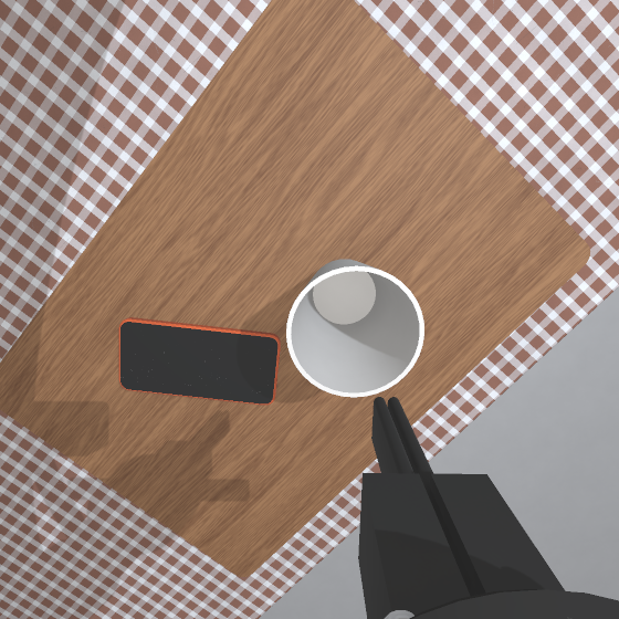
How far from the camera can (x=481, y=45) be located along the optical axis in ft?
1.080

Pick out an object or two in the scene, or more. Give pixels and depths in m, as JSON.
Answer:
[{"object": "phone", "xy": [198, 360], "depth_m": 0.389}, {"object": "cup", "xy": [355, 329], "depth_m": 0.368}]

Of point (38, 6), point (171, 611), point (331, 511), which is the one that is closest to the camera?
point (38, 6)

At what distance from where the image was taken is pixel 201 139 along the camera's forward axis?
0.348 meters

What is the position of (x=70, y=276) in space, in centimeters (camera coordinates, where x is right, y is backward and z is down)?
(-20.8, -37.9, -2.8)

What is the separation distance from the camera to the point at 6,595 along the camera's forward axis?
47.6 centimetres

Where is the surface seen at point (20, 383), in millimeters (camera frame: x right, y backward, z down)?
(-269, -406, 68)

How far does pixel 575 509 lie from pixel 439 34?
1.509 metres

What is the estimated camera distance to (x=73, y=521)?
0.449 meters

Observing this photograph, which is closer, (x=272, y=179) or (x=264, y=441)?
(x=272, y=179)

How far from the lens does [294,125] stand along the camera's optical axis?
13.55 inches

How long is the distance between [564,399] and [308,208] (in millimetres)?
1213

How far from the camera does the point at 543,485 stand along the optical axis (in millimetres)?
1337

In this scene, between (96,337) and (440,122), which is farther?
(96,337)

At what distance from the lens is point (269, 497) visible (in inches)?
17.15

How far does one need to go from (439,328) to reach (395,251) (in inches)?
3.18

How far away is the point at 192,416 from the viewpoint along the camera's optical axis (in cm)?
41.3

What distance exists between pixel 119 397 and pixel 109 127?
23.6 centimetres
